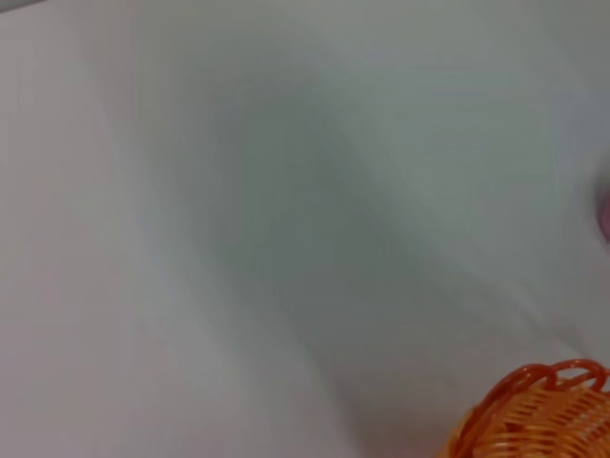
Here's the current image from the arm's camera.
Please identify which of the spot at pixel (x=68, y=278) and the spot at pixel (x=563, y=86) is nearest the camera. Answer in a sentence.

The spot at pixel (x=68, y=278) sits closer.

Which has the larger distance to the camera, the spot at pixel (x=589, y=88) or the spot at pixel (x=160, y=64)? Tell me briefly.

Farther: the spot at pixel (x=589, y=88)

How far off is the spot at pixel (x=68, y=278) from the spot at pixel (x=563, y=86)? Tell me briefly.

~339 millimeters

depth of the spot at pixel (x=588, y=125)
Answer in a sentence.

It's roughly 393 millimeters from the lens.

